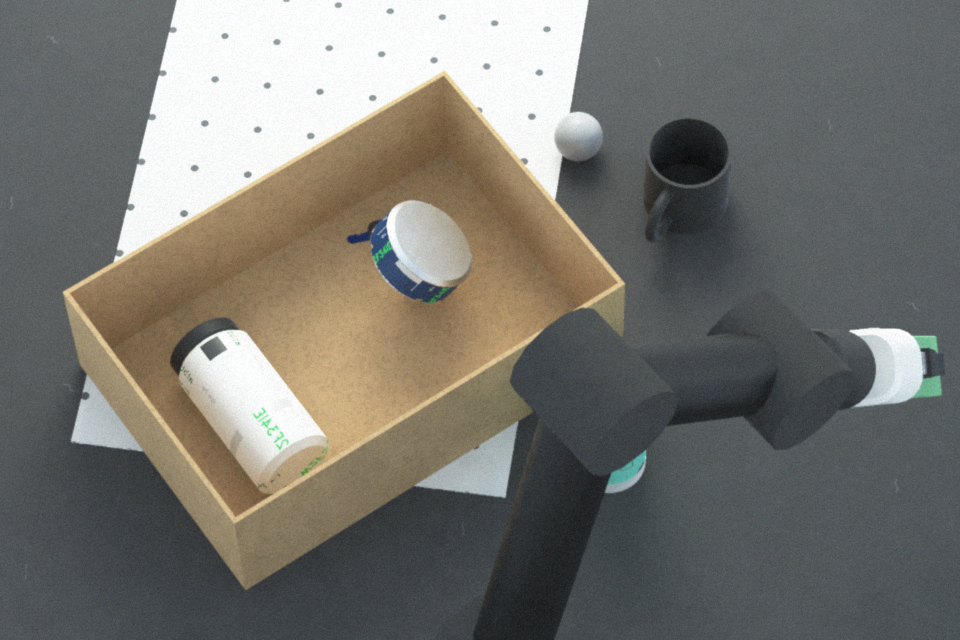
* **closer: pixel 628,410 or pixel 703,474:** pixel 628,410
* **foreground pick, the can seen at 420,252 vs pixel 815,370:** pixel 815,370
* **the jar seen at 248,404 distance from viewpoint:** 2.79 metres
* **point-to-point distance the ball seen at 578,136–the can seen at 420,252:** 0.21 metres
* **pixel 545,148 camera range:** 3.00 metres
* **pixel 495,144 depth (from camera):** 2.87 metres
* **pixel 503,514 / the jar seen at 248,404 distance:** 0.23 metres
